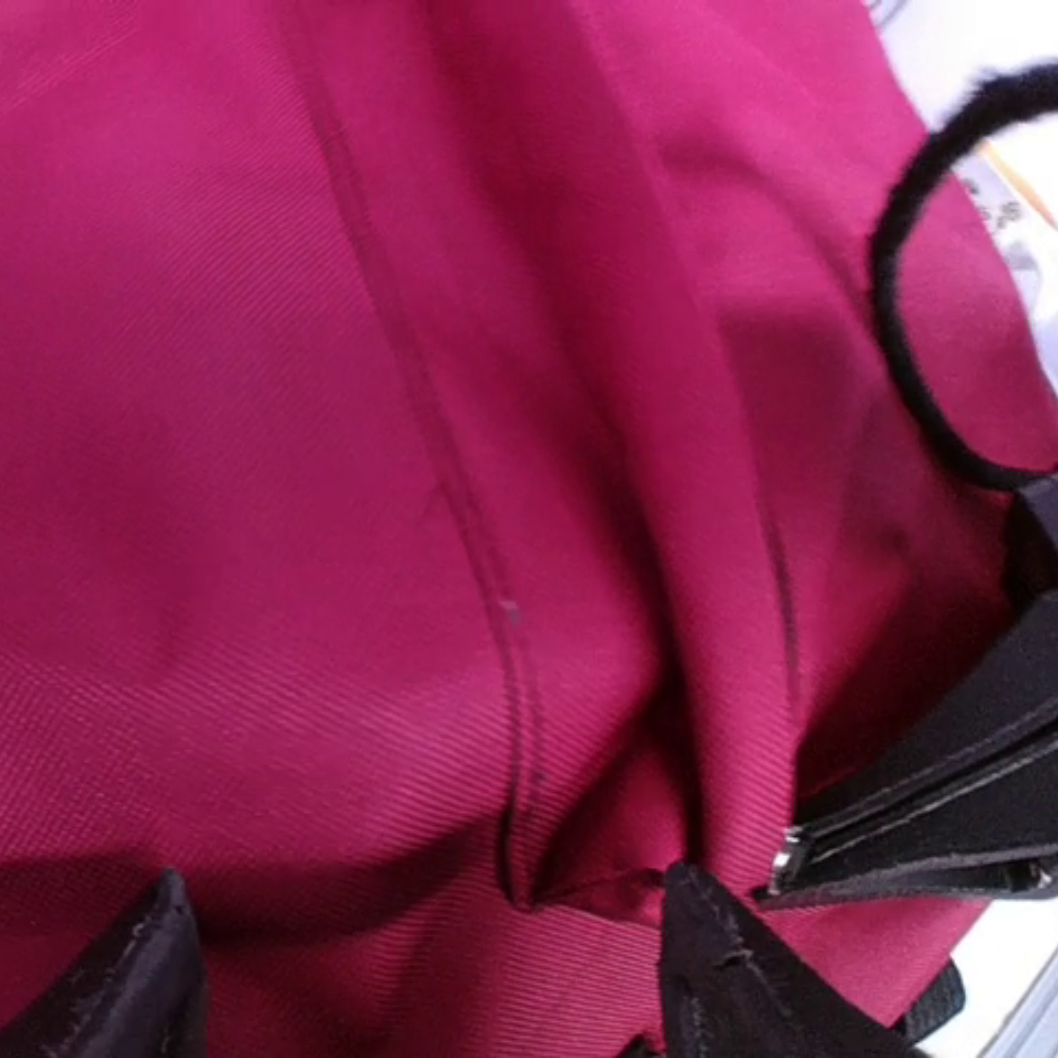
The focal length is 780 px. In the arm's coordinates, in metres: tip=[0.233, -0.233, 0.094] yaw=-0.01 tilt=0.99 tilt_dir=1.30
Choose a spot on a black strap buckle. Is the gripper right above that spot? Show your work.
Black strap buckle: at (948, 805)
Going straight down, the gripper lands at: (398, 915)
Error right in the picture: about 0.086 m
Error up in the picture: about 0.007 m
Picture right, in the arm's axes = (cos(yaw), sin(yaw)) = (cos(-0.01), sin(-0.01)) = (1.000, -0.010)
Picture up, in the arm's axes = (-sin(yaw), cos(yaw)) = (0.010, 1.000)
Move = error right * picture right + error up * picture up = 0.086 * (1.000, -0.010) + 0.007 * (0.010, 1.000) = (0.086, 0.006) m
Target = tip + move = (0.233, -0.233) + (0.086, 0.006) = (0.319, -0.227) m
Length of the move = sqrt(0.086^2 + 0.006^2) = 0.086 m
Lined up (within 0.02 m)? 0.086 >= 0.02, so no
